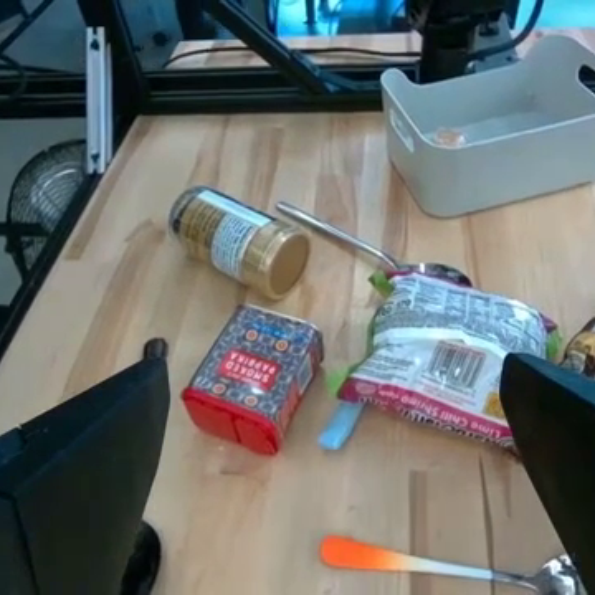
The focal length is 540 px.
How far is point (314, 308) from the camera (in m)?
0.429
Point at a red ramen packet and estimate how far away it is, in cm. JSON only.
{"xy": [450, 328], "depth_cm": 33.2}
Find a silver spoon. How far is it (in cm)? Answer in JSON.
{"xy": [351, 554], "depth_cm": 30.6}
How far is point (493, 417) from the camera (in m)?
0.315
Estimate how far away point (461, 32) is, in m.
0.539
